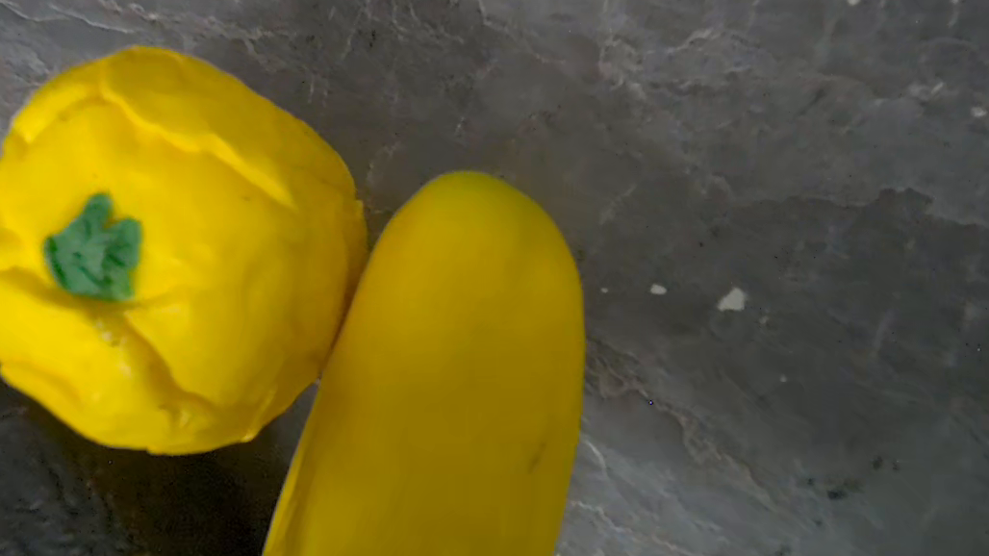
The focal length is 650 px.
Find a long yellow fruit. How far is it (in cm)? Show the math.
Position in the image: (415, 530)
Edges: (293, 465), (557, 533)
Size in the image = √((557 − 293)² + (533 − 465)²) = 273 px
Real size ≈ 4.4 cm
Distance from the camera = focal length × real size / size in the image = 650 × 4.4 / 273 = 10.5 cm
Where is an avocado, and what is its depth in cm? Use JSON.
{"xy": [42, 506], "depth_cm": 11.9}
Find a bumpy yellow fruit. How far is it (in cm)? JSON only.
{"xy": [171, 370], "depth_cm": 9.8}
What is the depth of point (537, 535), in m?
0.103
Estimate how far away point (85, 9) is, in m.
0.158
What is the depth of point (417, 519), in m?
0.096
